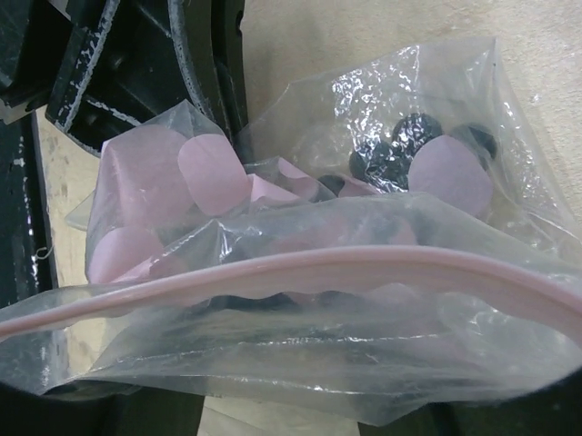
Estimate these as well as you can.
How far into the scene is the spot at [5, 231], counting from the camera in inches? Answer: 10.5 inches
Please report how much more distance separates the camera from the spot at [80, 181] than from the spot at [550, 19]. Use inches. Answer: 3.8 inches
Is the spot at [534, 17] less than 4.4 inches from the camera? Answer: nope
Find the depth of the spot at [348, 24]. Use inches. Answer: 7.2 inches
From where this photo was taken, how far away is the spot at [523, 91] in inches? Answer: 5.9 inches
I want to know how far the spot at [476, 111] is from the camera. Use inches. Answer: 6.2 inches
